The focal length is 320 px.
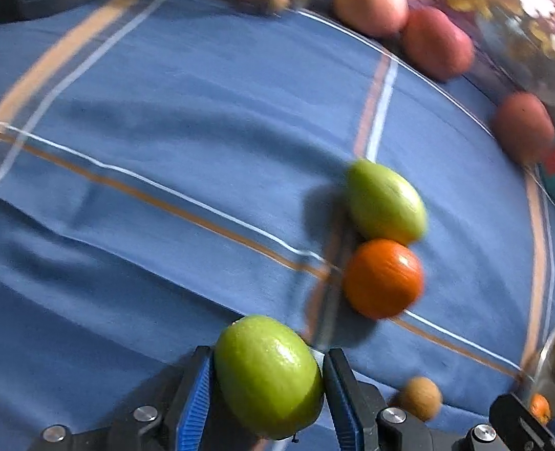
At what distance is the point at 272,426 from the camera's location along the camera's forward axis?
0.089 m

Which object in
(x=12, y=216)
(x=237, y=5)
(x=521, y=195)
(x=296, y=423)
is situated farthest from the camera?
(x=521, y=195)

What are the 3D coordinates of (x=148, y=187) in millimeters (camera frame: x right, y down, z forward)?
(-62, -20, 144)

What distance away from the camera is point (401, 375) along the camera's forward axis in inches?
5.88

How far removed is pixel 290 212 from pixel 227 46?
133mm

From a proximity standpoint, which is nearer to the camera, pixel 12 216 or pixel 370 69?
pixel 12 216

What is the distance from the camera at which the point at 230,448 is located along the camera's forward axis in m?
0.114

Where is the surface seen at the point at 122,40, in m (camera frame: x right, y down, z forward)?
(-0.107, -0.138, 0.177)

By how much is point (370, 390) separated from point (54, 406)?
5.23 inches

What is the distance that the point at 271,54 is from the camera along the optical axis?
205 mm

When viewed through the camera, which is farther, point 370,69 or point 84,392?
point 370,69

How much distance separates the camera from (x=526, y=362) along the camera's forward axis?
0.185 metres

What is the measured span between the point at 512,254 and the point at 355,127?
16.9 cm

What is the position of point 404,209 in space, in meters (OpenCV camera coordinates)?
(0.063, -0.009, 0.149)

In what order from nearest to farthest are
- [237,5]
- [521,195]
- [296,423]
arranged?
[296,423] → [237,5] → [521,195]

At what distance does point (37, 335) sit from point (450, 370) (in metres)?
0.230

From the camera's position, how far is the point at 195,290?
13.4 cm

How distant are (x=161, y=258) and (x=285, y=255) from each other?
59 mm

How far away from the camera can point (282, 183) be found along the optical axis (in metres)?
0.167

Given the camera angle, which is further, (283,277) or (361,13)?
(361,13)

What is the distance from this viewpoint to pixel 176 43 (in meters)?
0.186

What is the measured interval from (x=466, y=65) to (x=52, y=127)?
1.123 feet

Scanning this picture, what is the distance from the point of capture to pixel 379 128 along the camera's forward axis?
0.209 m
